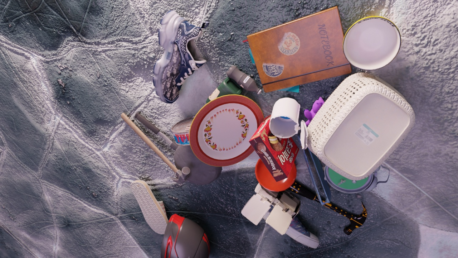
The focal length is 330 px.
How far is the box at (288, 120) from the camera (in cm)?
85.5
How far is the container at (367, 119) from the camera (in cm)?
76.7
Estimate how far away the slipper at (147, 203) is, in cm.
129.7
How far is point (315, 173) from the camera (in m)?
0.905
